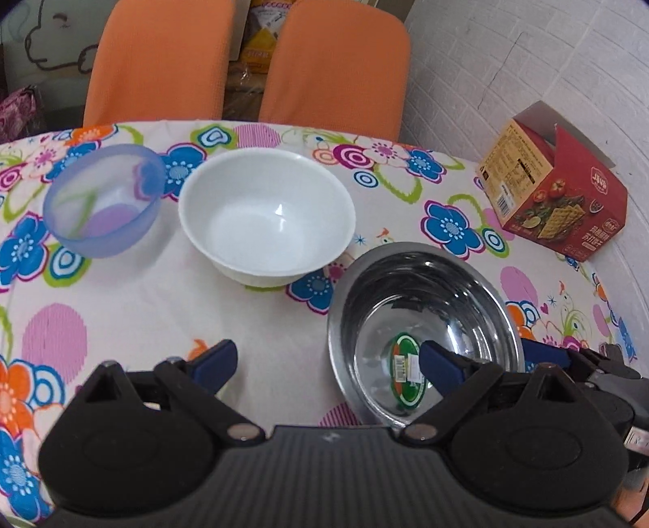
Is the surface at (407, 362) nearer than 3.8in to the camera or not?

no

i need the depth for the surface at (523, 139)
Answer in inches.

12in

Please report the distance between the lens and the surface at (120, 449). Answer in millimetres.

43mm

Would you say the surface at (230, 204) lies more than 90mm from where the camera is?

yes

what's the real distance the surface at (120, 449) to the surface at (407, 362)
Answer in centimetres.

17cm

